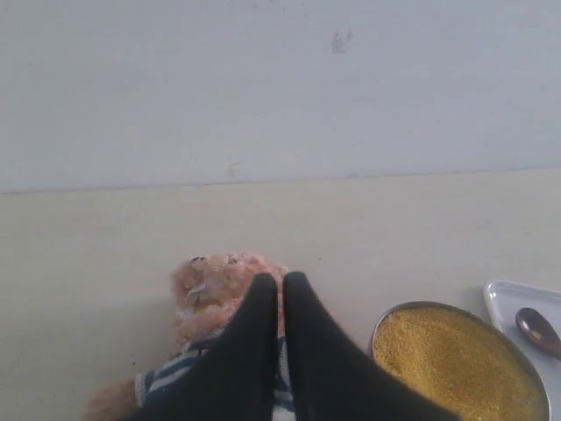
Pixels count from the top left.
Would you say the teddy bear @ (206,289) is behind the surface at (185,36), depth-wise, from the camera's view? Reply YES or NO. NO
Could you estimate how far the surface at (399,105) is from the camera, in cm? 66.5 centimeters
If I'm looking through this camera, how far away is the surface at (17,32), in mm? 453 millimeters
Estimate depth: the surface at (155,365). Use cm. 39.9 centimeters
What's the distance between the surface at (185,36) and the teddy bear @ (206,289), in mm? 302 millimeters
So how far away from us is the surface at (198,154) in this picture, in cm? 61.5 centimeters
